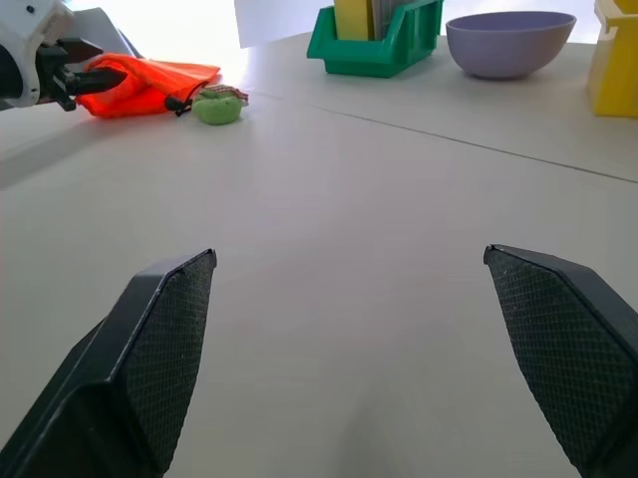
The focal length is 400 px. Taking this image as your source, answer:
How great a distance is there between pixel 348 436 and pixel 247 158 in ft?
0.832

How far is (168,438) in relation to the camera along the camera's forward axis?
6.9 centimetres

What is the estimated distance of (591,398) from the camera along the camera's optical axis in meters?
0.063

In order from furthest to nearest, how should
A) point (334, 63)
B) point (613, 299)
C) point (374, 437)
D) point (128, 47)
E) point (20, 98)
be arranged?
point (128, 47) → point (334, 63) → point (20, 98) → point (374, 437) → point (613, 299)

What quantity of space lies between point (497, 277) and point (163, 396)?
78 millimetres

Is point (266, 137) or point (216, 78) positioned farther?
point (216, 78)

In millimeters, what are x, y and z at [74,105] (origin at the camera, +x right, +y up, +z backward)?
(-251, 140, -408)

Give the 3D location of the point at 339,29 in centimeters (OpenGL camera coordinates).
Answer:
(3.3, 27.8, -52.1)

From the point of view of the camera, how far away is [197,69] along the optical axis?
0.533m

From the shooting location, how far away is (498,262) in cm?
9.5

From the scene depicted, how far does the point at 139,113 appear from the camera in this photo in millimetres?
453

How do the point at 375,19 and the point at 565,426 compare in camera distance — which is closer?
the point at 565,426

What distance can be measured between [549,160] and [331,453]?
9.89 inches

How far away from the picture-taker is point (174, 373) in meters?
0.072

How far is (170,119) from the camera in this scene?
44.3cm

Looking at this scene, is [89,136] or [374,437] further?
[89,136]

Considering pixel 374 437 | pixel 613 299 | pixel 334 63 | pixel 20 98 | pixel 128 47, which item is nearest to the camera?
pixel 613 299

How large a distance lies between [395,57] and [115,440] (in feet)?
1.650

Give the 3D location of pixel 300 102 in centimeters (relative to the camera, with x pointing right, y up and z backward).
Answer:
(-1.5, 15.4, -44.5)

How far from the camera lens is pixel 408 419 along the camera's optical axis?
13.1 cm

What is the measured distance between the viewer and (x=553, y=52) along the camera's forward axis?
421 millimetres

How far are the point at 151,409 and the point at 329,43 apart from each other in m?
0.512

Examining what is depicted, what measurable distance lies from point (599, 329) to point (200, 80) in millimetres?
509
